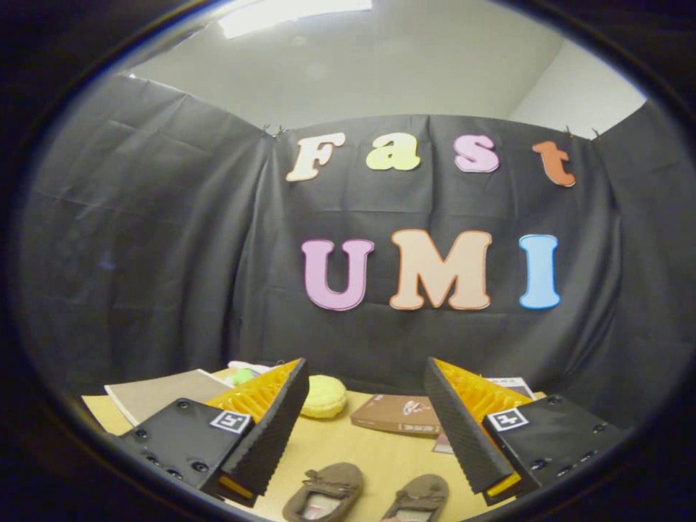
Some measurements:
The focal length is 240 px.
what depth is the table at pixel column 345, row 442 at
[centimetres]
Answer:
Somewhere near 39 cm.
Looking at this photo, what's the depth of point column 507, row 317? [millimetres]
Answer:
It's about 628 mm away.
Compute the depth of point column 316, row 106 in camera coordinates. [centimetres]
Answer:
138 cm.
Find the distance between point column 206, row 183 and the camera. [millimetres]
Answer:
933 mm.
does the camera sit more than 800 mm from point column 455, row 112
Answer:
Yes.
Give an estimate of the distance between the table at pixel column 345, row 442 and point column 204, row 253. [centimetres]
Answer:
My estimate is 96 cm.
